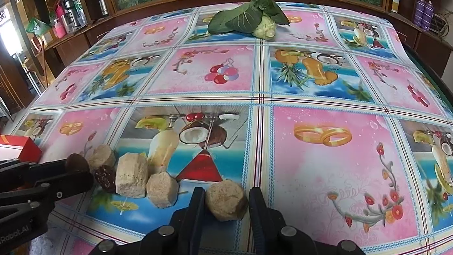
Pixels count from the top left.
Question: How wide must the gripper open to fit around the large beige cylindrical chunk at x=227, y=202?
Answer: roughly 2.3 centimetres

Question: Checking: how far is the large beige cylindrical chunk at x=227, y=202 from my camera right now?
Answer: roughly 11.1 centimetres

